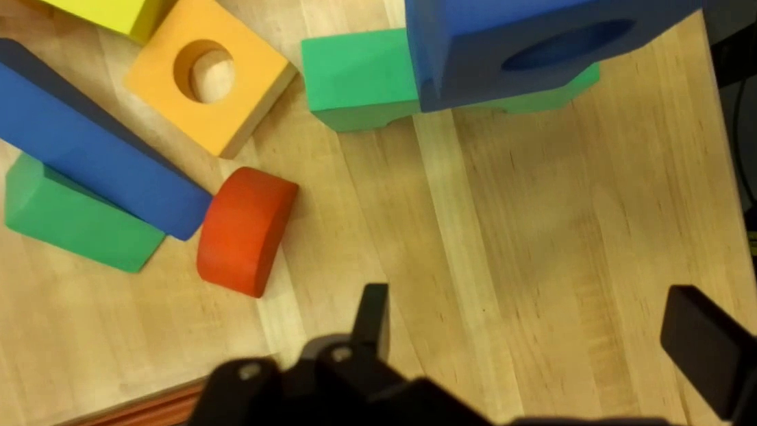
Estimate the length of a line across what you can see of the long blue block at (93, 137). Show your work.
Actual span ~ 4.6 cm
Opposite edges: (64, 175), (111, 116)
Apparent span = sqrt((111 - 64)**2 + (175 - 116)**2) = 75 px
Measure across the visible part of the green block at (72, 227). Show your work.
Actual span ~ 4.0 cm
Opposite edges: (60, 248), (92, 193)
Apparent span = sqrt((92 - 60)**2 + (248 - 193)**2) = 64 px
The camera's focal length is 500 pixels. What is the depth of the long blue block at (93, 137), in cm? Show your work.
Depth = focal length * actual span / apparent span = 500 * 4.6 / 75 = 30.7 cm
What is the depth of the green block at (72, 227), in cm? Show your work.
Depth = focal length * actual span / apparent span = 500 * 4.0 / 64 = 31.2 cm
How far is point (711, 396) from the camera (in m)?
0.133
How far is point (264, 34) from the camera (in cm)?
32.6
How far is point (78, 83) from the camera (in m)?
0.326
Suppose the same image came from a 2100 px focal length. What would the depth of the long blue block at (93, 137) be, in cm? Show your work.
Depth = focal length * actual span / apparent span = 2100 * 4.6 / 75 = 128.8 cm
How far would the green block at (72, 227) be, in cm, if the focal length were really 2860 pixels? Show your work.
Depth = focal length * actual span / apparent span = 2860 * 4.0 / 64 = 178.8 cm
